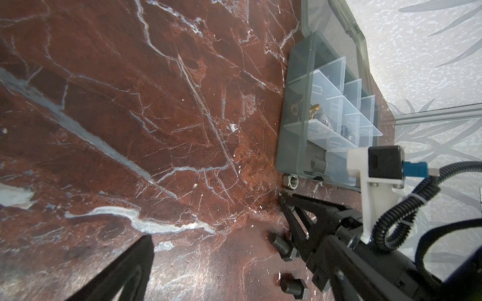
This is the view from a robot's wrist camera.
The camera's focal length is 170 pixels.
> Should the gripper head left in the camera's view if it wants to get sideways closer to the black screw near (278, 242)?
No
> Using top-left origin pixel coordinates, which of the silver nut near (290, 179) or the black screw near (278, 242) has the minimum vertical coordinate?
The silver nut
